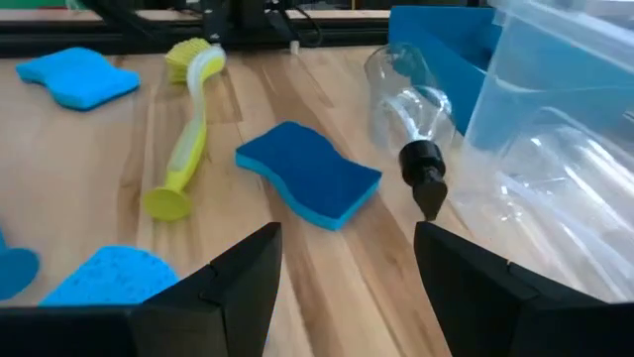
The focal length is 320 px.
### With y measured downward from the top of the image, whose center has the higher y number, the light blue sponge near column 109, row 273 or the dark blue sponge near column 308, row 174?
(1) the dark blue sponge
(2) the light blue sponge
(2)

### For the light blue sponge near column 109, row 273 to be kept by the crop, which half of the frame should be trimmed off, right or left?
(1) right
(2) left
(1)

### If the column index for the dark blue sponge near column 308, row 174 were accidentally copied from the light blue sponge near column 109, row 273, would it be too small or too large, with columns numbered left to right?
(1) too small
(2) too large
(1)

